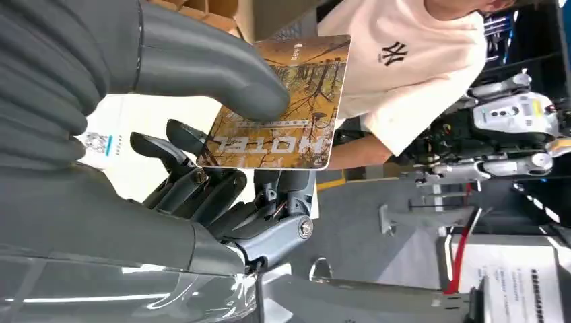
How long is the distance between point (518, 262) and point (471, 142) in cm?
538.0

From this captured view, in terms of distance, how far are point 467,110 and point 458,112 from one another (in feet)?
0.17

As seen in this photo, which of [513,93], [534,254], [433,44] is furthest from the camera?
[534,254]

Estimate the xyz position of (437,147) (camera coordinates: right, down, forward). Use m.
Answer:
(1.048, -0.117, 2.004)

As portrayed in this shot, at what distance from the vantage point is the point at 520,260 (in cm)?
556.0

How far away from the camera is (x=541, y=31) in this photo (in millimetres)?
5568

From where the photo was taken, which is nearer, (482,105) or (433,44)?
(433,44)

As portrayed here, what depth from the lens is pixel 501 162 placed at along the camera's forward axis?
1694 mm

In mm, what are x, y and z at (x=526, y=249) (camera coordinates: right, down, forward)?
(4615, 1648, 5516)

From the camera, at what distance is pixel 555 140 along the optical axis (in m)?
1.63

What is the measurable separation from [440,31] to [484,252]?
21.656ft

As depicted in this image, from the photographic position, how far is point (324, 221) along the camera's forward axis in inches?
93.72

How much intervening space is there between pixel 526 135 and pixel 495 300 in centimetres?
569.6

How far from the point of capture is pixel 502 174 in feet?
5.58

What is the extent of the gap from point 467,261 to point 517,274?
0.83m

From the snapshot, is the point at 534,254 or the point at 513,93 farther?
the point at 534,254

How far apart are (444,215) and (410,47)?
289.8 cm

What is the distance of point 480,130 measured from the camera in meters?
1.78

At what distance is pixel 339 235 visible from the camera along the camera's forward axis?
2.55 meters

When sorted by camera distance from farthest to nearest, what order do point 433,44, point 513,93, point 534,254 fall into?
point 534,254 → point 513,93 → point 433,44

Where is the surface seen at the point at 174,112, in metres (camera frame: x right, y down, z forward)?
(-0.147, -0.069, 0.387)

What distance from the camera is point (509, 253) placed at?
5.66 m
